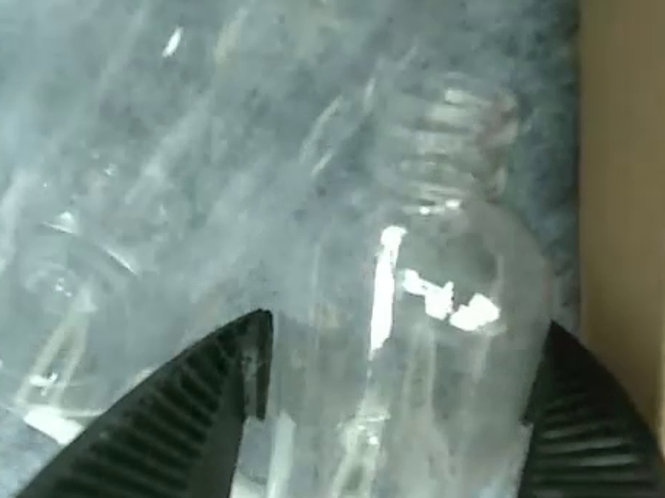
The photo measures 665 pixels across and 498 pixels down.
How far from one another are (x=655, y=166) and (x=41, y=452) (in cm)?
14.2

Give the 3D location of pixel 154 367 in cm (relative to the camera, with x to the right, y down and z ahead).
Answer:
(-3.8, 2.5, 14.0)

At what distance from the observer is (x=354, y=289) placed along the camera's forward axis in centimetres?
12.0

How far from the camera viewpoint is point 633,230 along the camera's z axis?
0.094m

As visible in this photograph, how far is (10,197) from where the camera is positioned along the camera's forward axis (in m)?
0.122

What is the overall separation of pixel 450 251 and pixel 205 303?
0.165 feet

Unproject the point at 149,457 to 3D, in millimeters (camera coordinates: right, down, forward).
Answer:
(-25, 28, 90)

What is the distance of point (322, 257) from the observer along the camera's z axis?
0.123m

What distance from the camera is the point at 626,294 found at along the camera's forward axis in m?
0.100

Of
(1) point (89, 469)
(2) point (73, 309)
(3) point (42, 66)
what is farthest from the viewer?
(2) point (73, 309)

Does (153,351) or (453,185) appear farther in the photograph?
(153,351)

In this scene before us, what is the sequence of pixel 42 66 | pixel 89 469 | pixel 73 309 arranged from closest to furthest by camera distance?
pixel 89 469 < pixel 42 66 < pixel 73 309

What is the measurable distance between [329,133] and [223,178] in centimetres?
2.1

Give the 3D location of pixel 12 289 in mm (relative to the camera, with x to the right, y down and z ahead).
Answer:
(-64, 8, 132)

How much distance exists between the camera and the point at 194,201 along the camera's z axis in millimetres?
121

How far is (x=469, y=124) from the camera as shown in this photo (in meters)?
0.111

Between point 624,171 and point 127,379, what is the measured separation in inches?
4.17

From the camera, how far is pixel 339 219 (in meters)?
0.121

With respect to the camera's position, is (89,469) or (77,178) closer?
(89,469)

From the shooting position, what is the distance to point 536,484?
8.7cm

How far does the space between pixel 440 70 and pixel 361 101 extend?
1.4cm

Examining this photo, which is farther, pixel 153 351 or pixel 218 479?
pixel 153 351
